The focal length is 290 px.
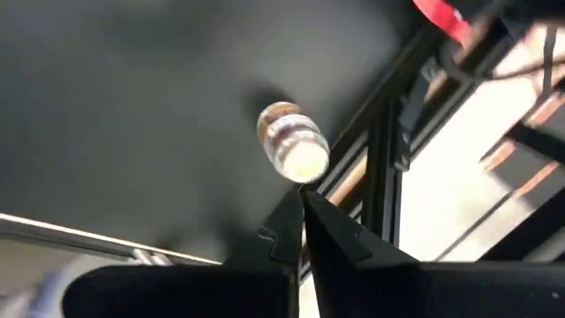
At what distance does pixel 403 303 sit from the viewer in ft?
0.130

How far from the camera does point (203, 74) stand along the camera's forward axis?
20.7 cm

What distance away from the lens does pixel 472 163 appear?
328mm

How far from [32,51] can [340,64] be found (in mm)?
207

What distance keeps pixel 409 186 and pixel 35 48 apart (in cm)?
34.3

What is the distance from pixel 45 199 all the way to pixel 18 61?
0.111 meters

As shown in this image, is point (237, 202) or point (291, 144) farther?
point (237, 202)

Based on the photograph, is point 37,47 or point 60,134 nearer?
point 37,47

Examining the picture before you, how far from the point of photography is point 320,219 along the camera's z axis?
81 mm

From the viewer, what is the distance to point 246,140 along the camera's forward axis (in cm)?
24.6

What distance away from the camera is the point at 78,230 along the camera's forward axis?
25.5 centimetres

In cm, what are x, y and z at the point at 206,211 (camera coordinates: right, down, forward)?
(-7.2, 5.2, 27.9)

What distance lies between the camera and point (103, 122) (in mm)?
208

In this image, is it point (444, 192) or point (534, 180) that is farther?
point (534, 180)

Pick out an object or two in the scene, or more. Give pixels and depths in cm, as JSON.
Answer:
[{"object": "tiny tan-lidded jar", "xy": [291, 146], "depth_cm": 18.8}]

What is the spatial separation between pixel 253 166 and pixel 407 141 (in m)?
0.132

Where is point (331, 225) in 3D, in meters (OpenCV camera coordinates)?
(0.014, 0.018, 0.076)

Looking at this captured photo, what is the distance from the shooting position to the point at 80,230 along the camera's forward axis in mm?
256
